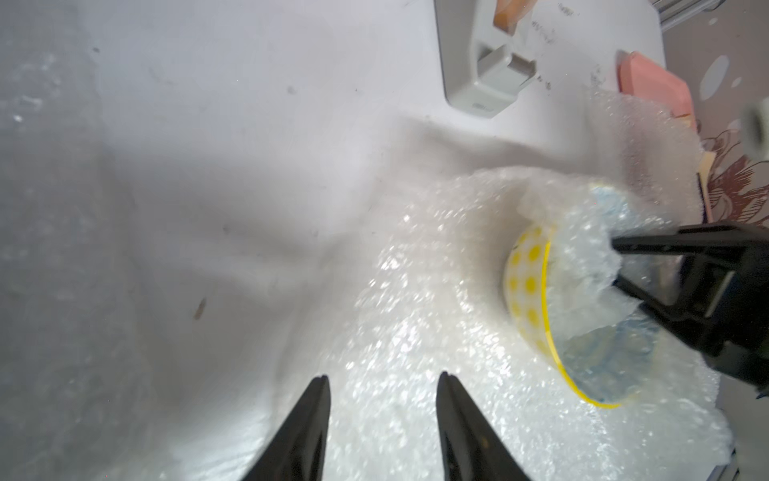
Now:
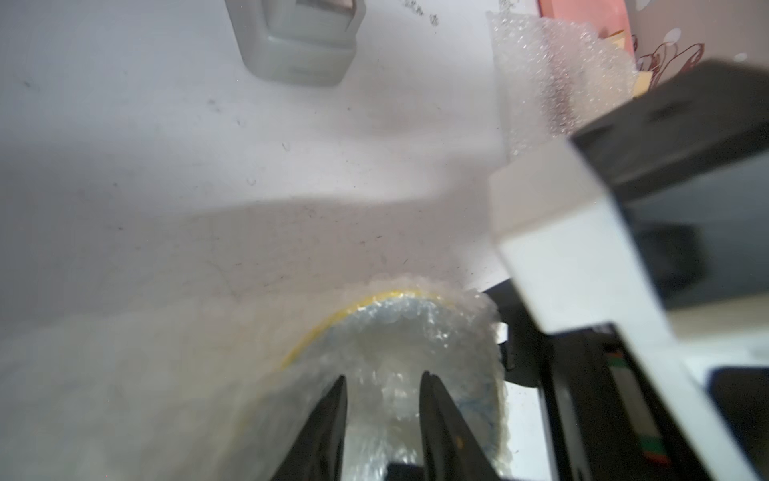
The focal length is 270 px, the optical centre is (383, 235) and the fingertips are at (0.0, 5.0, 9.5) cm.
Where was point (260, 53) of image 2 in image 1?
[462, 93]
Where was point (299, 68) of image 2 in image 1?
[479, 104]
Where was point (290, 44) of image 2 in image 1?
[486, 88]
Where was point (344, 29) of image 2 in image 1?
[520, 84]
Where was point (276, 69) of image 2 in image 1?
[466, 103]
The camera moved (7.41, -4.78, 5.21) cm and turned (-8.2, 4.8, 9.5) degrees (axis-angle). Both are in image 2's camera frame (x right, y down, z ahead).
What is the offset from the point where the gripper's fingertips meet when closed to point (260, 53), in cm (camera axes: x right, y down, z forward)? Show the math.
Same point in image 1: (462, 93)
Lens distortion: small
With the camera's turn undone = (462, 93) rotated by (8.2, -4.8, -9.5) degrees = (415, 32)
Shift in x = 415 - 260 = 155 px
Pixels from centre = 415 - 383 = 32 px
Depth = (focal length * move right - pixels from centre * move ahead) / shift = (270 * 7.41 - 32 * 5.21) / 155 = (2000.7 - 166.72) / 155 = 1833.98 / 155 = 11.8 cm
Right of the camera ≈ -5.4 cm
Down from the camera ≈ -7.5 cm
From the fingertips = (right, down, depth) - fingertips = (-5.4, -7.5, 11.8) - (0.0, 5.0, 9.5) = (-5.4, -12.5, 2.3) cm
Would closing now pinch that exact spot? no
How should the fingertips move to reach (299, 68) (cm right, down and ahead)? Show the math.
Same point in image 1: (479, 104)
Lens distortion: small
With the camera's turn undone = (479, 104) rotated by (8.2, -4.8, -9.5) degrees = (434, 43)
Shift in x = 434 - 299 = 135 px
Pixels from centre = 434 - 383 = 51 px
Depth = (focal length * move right - pixels from centre * move ahead) / shift = (270 * 7.41 - 51 * 5.21) / 135 = (2000.7 - 265.71) / 135 = 1734.99 / 135 = 12.9 cm
Right of the camera ≈ -4.0 cm
Down from the camera ≈ -7.5 cm
From the fingertips = (right, down, depth) - fingertips = (-4.0, -7.5, 12.9) - (0.0, 5.0, 9.5) = (-4.0, -12.5, 3.4) cm
Would closing now pinch that exact spot? no
